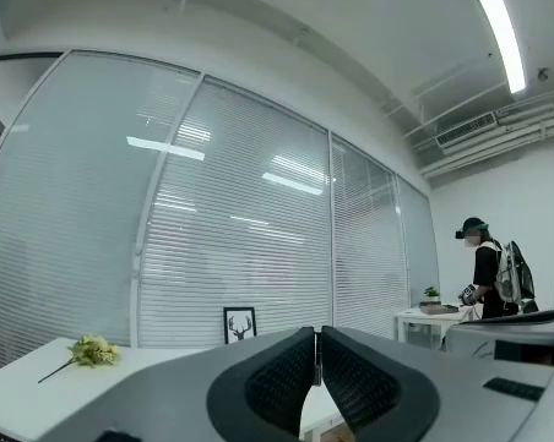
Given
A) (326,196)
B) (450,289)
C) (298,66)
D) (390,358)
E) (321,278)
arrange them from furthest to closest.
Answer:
(450,289) > (298,66) > (326,196) > (321,278) > (390,358)

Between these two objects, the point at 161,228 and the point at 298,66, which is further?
the point at 298,66

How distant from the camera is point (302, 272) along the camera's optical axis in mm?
1090

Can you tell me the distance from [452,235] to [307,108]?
2750 millimetres

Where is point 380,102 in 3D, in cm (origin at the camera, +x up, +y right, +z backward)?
(186.6, 149.0, -229.3)

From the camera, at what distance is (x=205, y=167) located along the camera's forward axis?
1007mm

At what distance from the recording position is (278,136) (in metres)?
1.291

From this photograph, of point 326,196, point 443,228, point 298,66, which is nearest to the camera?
point 326,196

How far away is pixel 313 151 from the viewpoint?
1.409 metres

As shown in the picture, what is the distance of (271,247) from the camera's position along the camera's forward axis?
1052mm

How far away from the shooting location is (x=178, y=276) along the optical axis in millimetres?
815

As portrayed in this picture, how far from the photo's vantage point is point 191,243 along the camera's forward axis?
881 mm

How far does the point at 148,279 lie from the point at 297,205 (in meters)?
0.914

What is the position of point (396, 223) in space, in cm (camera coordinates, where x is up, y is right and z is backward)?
(-1.2, 129.1, -174.8)

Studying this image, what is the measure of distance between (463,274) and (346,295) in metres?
2.252

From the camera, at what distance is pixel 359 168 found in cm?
166.0

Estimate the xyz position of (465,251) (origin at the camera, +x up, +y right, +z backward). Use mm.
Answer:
(-415, 2715, -1833)

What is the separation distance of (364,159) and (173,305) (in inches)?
77.99

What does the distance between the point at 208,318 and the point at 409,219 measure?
91.44 inches

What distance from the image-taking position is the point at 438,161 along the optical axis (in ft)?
7.913

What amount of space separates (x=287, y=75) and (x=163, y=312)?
2.037m

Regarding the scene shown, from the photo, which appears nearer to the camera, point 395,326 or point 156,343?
point 156,343

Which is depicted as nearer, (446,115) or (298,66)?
(298,66)
